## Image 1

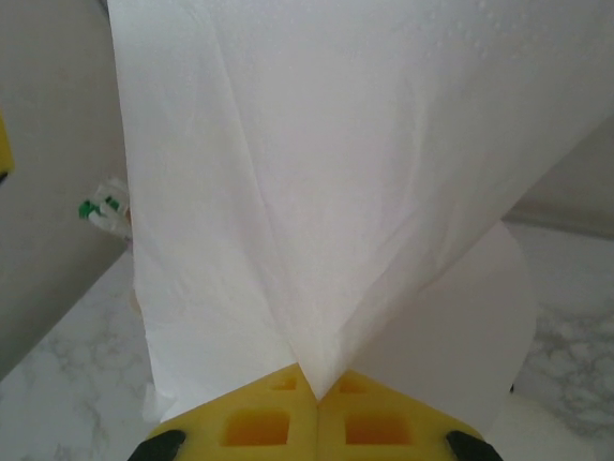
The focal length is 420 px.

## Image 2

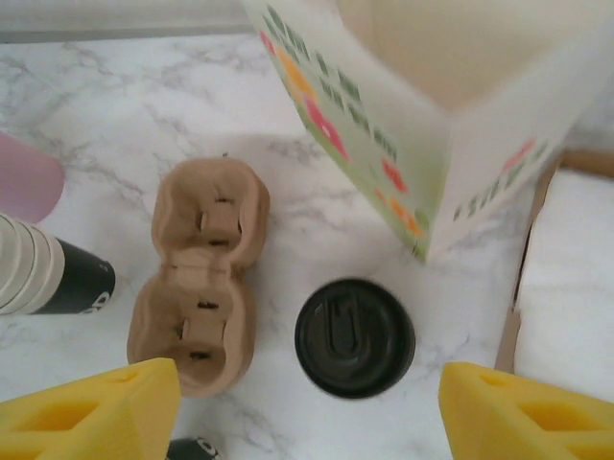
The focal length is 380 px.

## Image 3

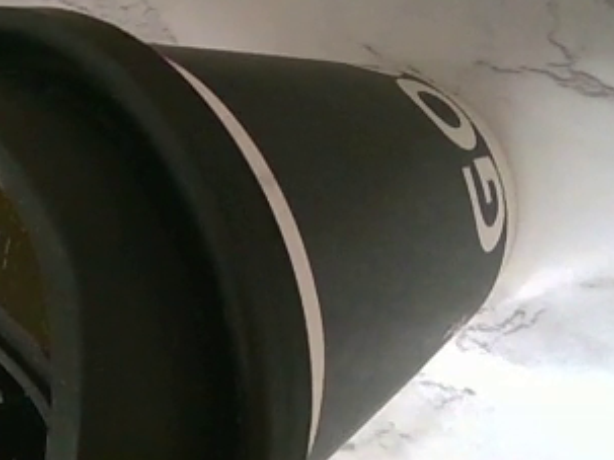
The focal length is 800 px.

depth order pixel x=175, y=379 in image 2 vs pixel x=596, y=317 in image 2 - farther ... Pixel x=596, y=317 in image 2.
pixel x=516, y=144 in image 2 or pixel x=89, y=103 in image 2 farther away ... Pixel x=89, y=103 in image 2.
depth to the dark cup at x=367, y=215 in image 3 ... 12.2 cm.
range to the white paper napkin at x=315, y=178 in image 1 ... 9.5 cm.
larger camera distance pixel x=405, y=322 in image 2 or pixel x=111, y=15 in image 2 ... Pixel x=111, y=15 in image 2.
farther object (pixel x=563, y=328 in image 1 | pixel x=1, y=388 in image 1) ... Pixel x=1, y=388 in image 1.
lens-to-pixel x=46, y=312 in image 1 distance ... 77.1 cm.
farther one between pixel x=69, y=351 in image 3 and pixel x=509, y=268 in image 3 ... Pixel x=509, y=268 in image 3.
